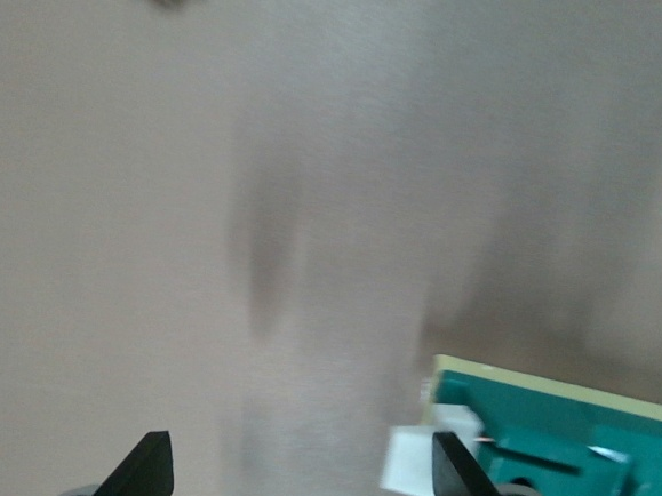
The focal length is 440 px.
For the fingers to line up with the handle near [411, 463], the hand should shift 1.5 inches to the right.
